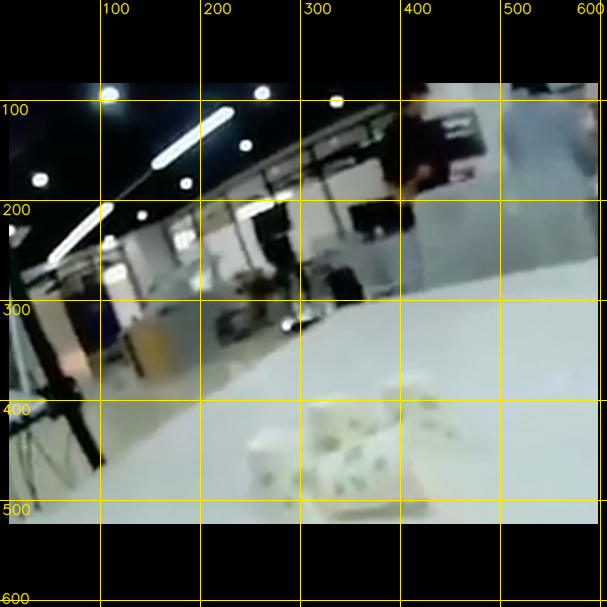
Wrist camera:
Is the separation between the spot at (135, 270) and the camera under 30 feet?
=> Yes
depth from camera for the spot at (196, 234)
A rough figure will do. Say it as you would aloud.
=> Nineteen feet
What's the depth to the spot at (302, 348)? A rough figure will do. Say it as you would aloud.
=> Three feet
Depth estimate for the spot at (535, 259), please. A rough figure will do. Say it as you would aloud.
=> Three feet
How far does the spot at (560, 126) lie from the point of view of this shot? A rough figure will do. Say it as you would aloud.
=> Six feet
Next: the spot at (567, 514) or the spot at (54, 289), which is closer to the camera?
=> The spot at (567, 514)
